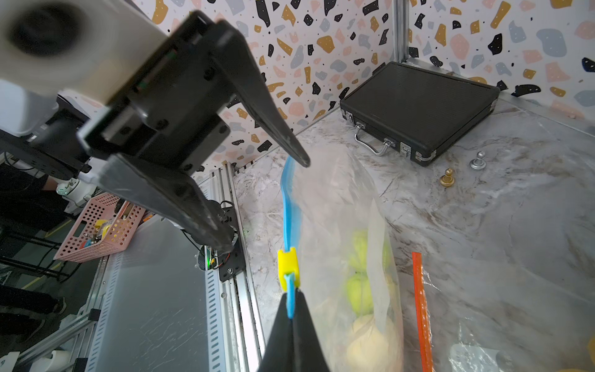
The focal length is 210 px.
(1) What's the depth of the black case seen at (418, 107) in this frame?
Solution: I'd estimate 0.484m.
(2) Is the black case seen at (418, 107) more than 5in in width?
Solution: yes
